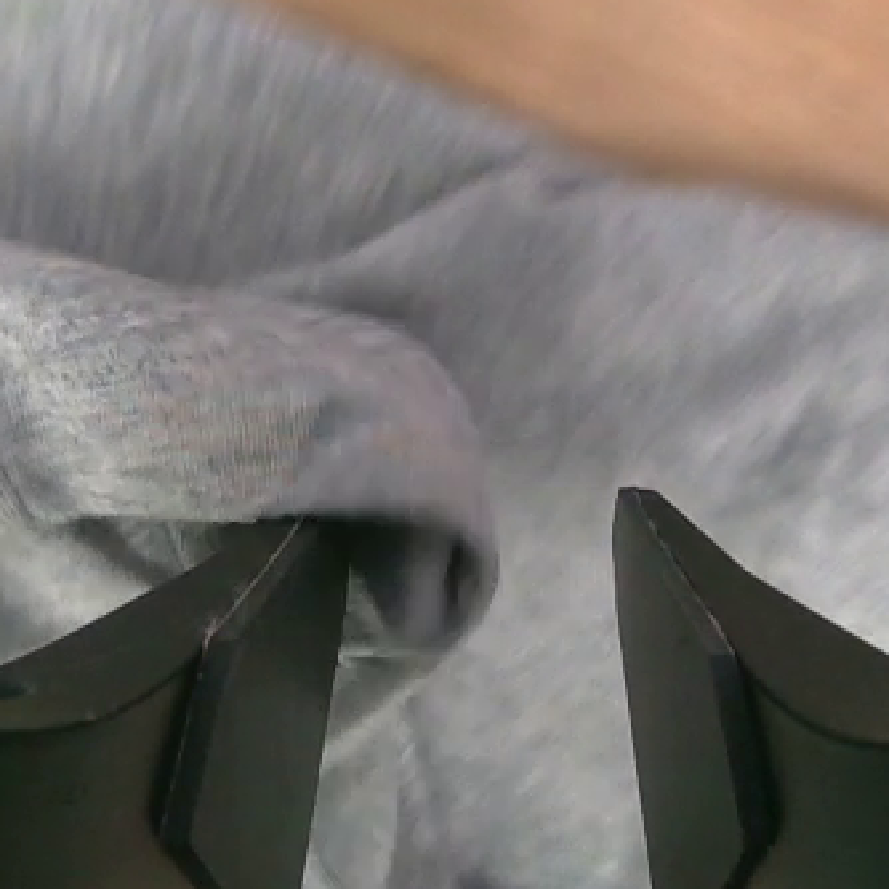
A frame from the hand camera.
Q1. Along the approach axis only, how far from the fingertips to the long heather-grey cotton tee? (in millimeters)
A1. 7

Q2. How much do the fingers need to go left or right to get in line with the long heather-grey cotton tee? (in millimeters)
A2. left by 49

